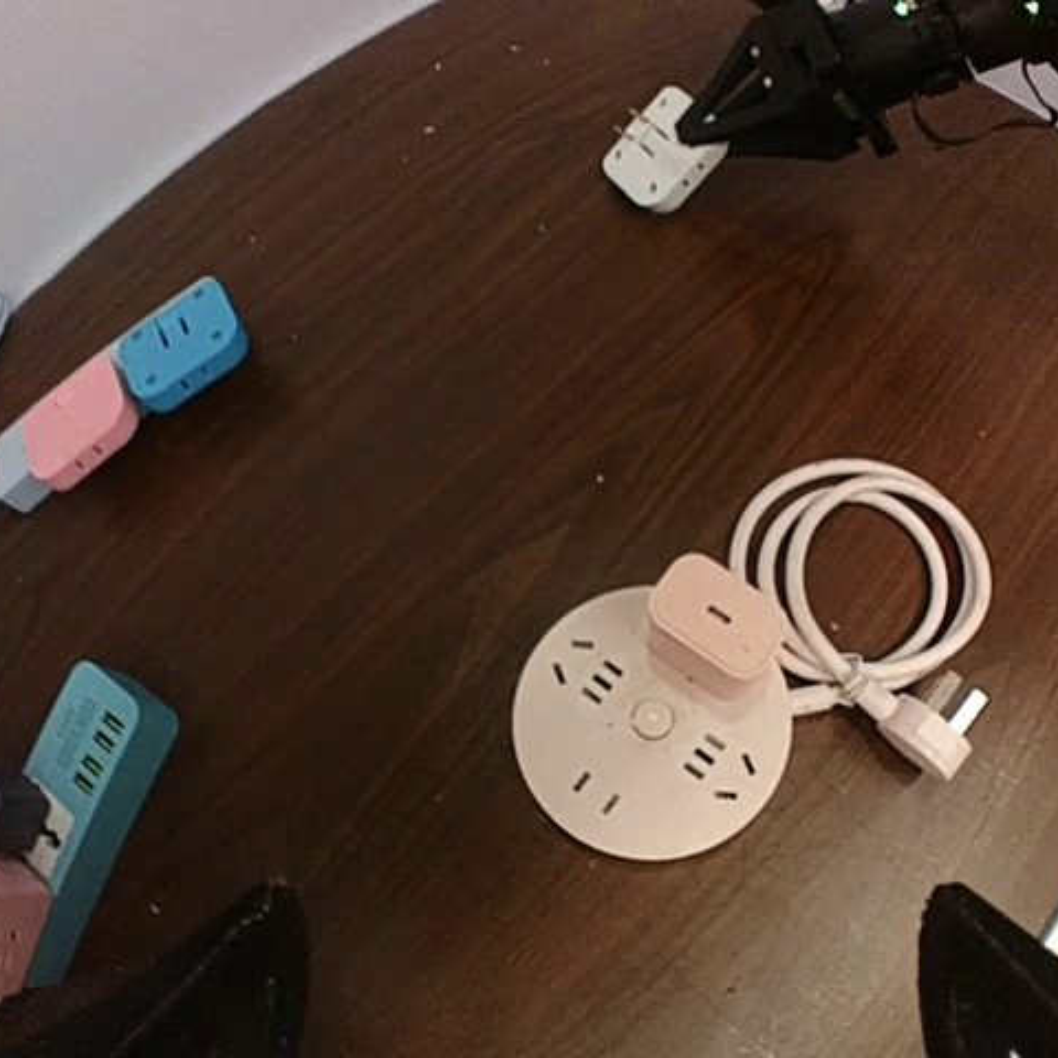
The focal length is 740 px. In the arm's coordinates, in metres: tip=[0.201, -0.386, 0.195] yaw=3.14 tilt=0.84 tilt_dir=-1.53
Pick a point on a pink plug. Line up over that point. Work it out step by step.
Pink plug: at (710, 622)
Spot straight below the gripper: (634, 888)
Offset right in the picture ≈ 0.025 m
Offset up in the picture ≈ 0.083 m
Picture right, in the arm's axes = (cos(yaw), sin(yaw)) = (cos(3.14), sin(3.14)) = (-1.000, 0.002)
Picture up, in the arm's axes = (-sin(yaw), cos(yaw)) = (-0.002, -1.000)
Move = offset right × picture right + offset up × picture up = 0.025 × (-1.000, 0.002) + 0.083 × (-0.002, -1.000) = (-0.025, -0.083) m
New position = tip + move = (0.201, -0.386) + (-0.025, -0.083) = (0.176, -0.469) m
Length of the move = √((-0.025)² + (-0.083)²) = 0.087 m
Lined up before the move (within 0.02 m)? 0.087 ≥ 0.02, so no
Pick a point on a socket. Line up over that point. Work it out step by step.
Socket: at (642, 737)
Spot straight below the gripper: (634, 888)
Offset right in the picture ≈ 0.004 m
Offset up in the picture ≈ 0.055 m
Picture right, in the arm's axes = (cos(yaw), sin(yaw)) = (cos(3.14), sin(3.14)) = (-1.000, 0.002)
Picture up, in the arm's axes = (-sin(yaw), cos(yaw)) = (-0.002, -1.000)
Move = offset right × picture right + offset up × picture up = 0.004 × (-1.000, 0.002) + 0.055 × (-0.002, -1.000) = (-0.004, -0.055) m
New position = tip + move = (0.201, -0.386) + (-0.004, -0.055) = (0.197, -0.441) m
Length of the move = √((-0.004)² + (-0.055)²) = 0.055 m
Lined up before the move (within 0.02 m)? 0.055 ≥ 0.02, so no
